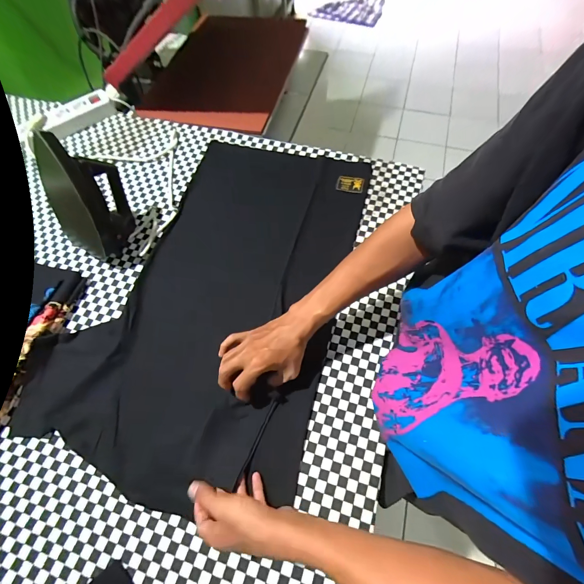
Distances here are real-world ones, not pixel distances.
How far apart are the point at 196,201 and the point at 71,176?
23.5 centimetres

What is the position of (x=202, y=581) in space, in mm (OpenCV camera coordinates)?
(-113, 366, 368)

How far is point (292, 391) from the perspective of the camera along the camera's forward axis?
0.457 metres

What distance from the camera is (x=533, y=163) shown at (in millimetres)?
219

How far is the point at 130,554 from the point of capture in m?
0.383

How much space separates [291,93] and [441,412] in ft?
4.011

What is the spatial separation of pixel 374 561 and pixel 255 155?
71.7 centimetres

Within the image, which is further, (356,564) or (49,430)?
(49,430)

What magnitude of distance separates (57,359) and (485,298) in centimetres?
61.1

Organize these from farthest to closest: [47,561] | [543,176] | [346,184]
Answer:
[346,184] > [47,561] > [543,176]

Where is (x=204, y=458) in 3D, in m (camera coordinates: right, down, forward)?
(-0.128, 0.243, 0.425)

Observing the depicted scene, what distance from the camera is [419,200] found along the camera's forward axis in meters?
0.344

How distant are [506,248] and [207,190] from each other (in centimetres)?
59.8

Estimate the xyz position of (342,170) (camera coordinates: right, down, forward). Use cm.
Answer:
(11.3, -27.1, 65.1)

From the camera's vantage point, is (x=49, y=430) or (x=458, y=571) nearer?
(x=458, y=571)

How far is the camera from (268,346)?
406mm

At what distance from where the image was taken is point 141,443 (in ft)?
1.413

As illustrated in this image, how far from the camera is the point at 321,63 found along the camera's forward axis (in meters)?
1.170

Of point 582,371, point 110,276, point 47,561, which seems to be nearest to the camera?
point 582,371

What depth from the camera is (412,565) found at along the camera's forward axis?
0.267 m

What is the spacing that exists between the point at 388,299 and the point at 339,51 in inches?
98.38

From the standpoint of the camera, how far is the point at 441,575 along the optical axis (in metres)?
0.258

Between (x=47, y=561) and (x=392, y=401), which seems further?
(x=47, y=561)
